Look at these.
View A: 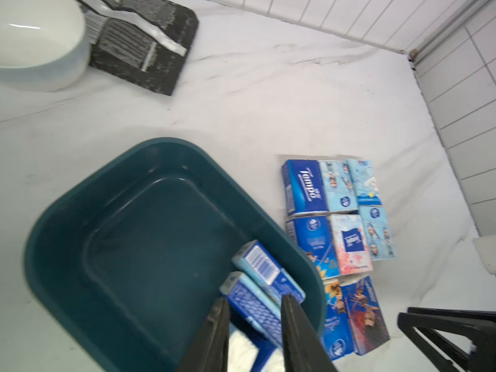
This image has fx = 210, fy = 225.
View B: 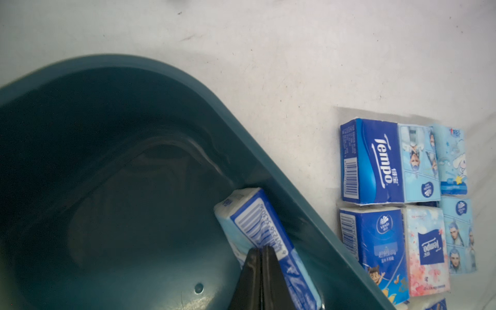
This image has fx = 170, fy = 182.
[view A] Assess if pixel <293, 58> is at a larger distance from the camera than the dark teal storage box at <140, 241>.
yes
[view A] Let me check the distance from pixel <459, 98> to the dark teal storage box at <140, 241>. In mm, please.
711 mm
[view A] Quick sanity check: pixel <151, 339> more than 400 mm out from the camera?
no
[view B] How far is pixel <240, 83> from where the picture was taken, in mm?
150 mm
